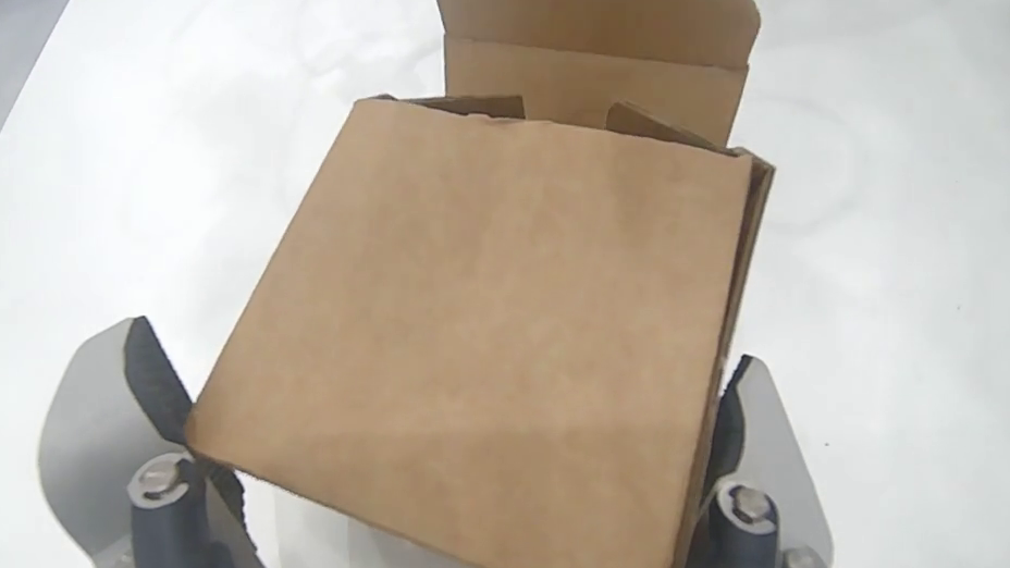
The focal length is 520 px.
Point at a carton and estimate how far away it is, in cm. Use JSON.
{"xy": [479, 346], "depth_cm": 8.5}
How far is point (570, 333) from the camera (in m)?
0.085
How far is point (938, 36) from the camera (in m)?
0.222
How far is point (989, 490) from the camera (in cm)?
13.5
